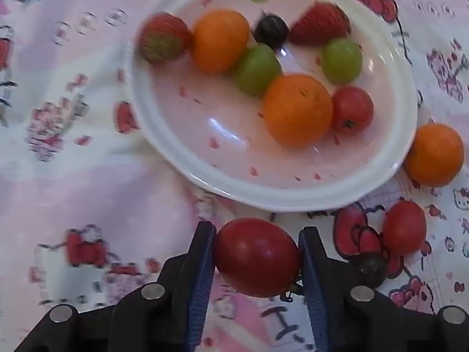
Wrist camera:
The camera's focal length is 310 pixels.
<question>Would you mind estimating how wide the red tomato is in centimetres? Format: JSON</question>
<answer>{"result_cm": 3.3}</answer>
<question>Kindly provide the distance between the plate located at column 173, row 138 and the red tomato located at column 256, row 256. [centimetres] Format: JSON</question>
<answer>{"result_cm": 8.9}</answer>
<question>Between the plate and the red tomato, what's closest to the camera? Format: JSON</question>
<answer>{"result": "red tomato"}</answer>
